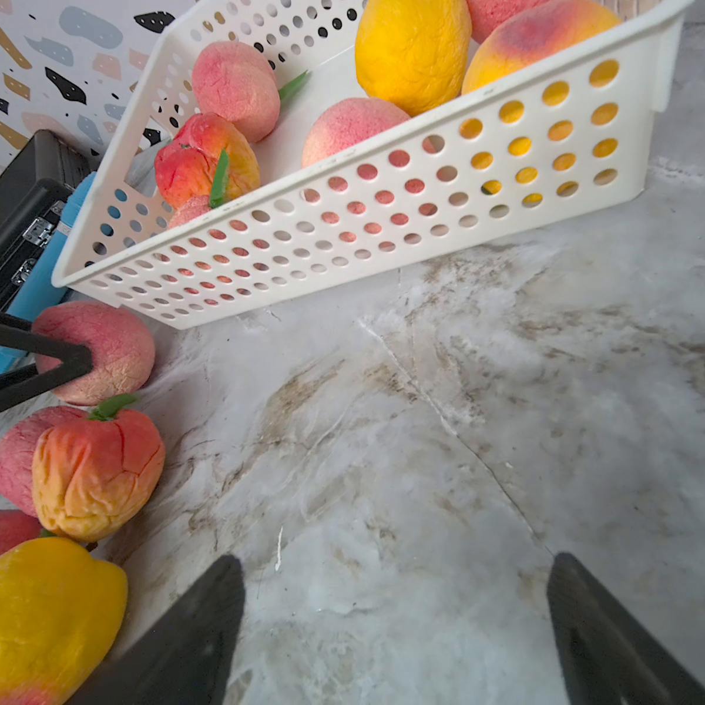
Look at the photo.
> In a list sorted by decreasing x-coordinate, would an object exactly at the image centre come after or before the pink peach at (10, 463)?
before
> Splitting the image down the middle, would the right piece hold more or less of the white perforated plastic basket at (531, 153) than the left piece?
more
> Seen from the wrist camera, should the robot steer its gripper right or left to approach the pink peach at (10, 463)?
left
